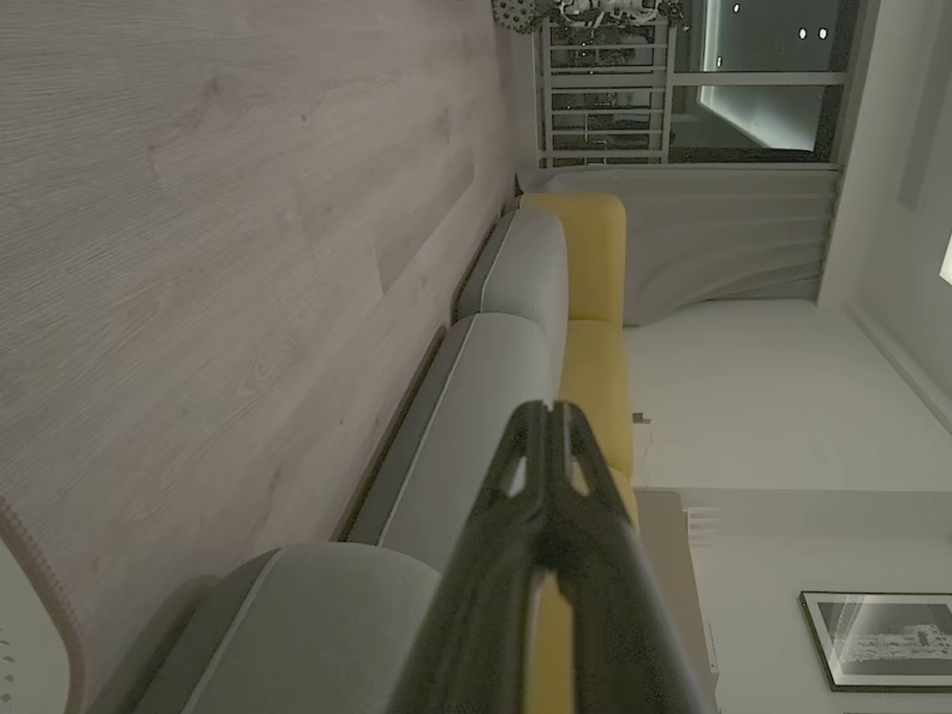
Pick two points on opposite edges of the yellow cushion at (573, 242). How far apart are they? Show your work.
Real size ≈ 64.4 cm
Edges: (573, 192), (573, 319)
Apparent size = 319 − 192 = 127 px
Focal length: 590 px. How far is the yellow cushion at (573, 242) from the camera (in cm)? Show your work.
Depth = focal length × real size ÷ apparent size = 590 × 64.4 ÷ 127 = 299.2 cm
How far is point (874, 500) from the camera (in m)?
2.559
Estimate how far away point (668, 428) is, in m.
2.848
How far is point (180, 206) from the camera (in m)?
0.695
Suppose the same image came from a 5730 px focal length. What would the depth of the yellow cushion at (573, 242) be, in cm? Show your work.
Depth = focal length × real size ÷ apparent size = 5730 × 64.4 ÷ 127 = 2905.6 cm
